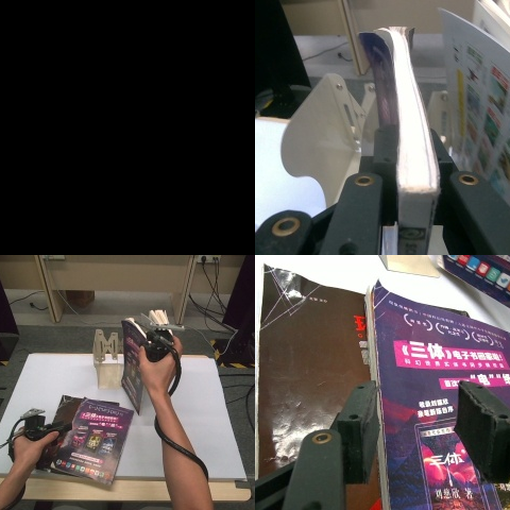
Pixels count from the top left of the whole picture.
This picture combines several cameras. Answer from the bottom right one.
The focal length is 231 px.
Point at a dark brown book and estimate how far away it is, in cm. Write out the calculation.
Position in the image: (306, 361)
Edge pixels: (259, 371), (369, 371)
Apparent span = 369 − 259 = 110 px
Physical span ≈ 6.8 cm
Depth = focal length × physical span / apparent span = 231 × 6.8 / 110 = 14.3 cm
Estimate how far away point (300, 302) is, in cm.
17.3
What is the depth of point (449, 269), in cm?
30.6
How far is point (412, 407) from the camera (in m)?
0.156
